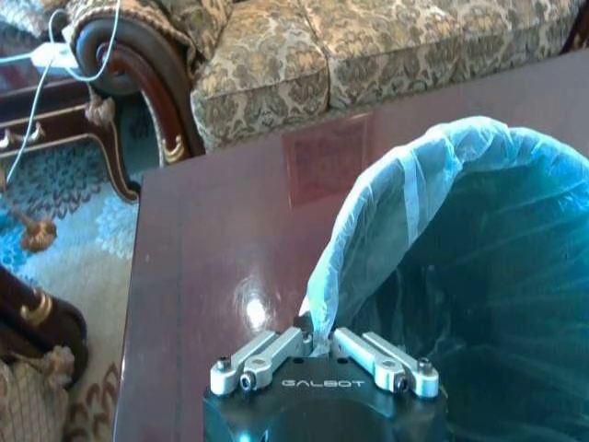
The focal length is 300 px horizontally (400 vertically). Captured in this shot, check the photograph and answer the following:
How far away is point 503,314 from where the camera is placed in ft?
1.021

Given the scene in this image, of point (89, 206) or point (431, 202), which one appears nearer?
point (431, 202)

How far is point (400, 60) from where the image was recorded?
112.6 centimetres

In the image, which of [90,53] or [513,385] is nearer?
[513,385]

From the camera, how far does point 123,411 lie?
0.452 m

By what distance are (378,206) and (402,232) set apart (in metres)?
0.030

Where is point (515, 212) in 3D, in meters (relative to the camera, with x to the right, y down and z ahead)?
(0.200, -0.008, 0.273)

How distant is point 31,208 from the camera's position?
1.415 metres

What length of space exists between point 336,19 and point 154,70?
28.09 inches

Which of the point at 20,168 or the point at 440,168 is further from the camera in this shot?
the point at 20,168

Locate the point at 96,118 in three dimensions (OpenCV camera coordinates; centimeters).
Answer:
(-73.0, -28.4, 107.1)

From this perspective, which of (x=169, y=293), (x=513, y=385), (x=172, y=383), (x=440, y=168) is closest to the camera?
(x=440, y=168)

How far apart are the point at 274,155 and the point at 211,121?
17.99 inches

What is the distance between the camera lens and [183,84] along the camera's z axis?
107.1 centimetres

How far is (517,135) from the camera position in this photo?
23.7 cm

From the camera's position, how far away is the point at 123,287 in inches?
46.21

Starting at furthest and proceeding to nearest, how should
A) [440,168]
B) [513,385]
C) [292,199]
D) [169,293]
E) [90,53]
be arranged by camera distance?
[90,53] > [292,199] > [169,293] > [513,385] > [440,168]

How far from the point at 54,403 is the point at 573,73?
1.646m

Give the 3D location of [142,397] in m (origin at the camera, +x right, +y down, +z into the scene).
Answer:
(-0.243, 0.203, 0.460)

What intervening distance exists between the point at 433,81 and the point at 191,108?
94.4 cm

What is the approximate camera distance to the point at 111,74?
38.93 inches

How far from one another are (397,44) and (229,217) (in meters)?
0.847

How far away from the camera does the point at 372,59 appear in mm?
1108
